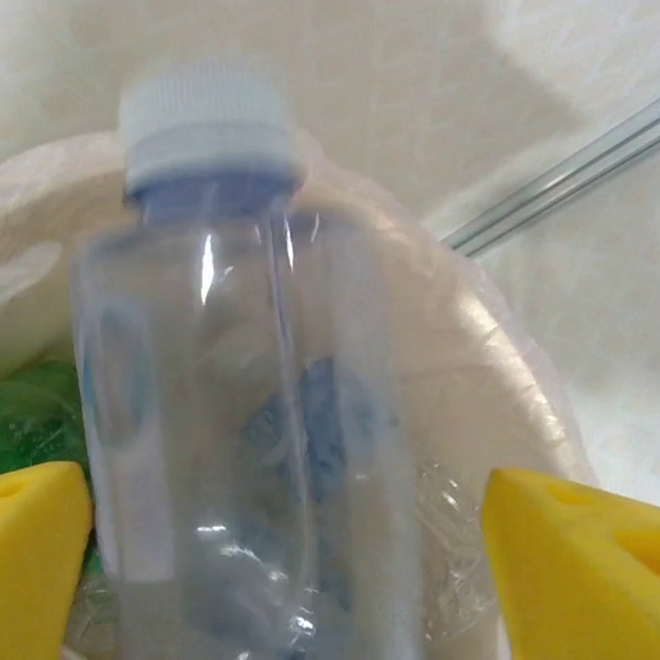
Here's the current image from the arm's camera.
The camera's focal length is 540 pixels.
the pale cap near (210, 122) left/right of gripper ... Left.
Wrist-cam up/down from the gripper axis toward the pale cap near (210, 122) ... Up.
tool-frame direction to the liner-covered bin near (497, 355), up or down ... Down.
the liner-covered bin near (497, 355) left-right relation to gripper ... Right.
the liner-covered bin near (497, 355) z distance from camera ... 237 millimetres.
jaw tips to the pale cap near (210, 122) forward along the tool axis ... 117 millimetres.
